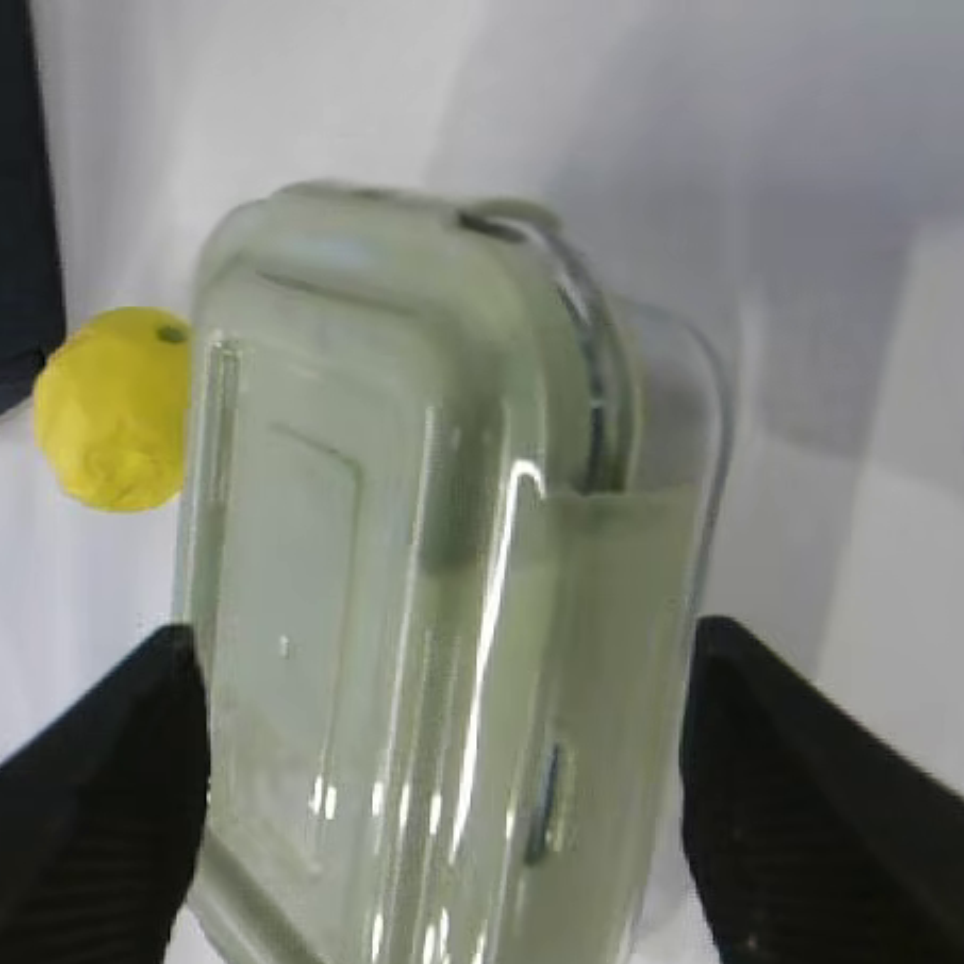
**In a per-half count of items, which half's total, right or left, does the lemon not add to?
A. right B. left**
A

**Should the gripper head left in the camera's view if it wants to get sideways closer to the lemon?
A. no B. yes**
B

